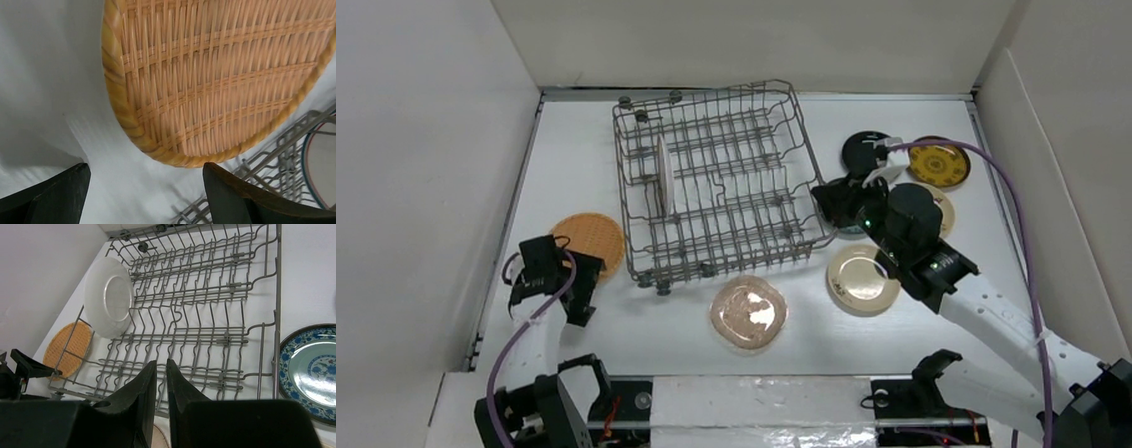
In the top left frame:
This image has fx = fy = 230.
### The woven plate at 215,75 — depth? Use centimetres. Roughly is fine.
Around 14 cm.

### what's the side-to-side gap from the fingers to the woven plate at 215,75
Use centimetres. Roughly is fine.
5 cm to the right.

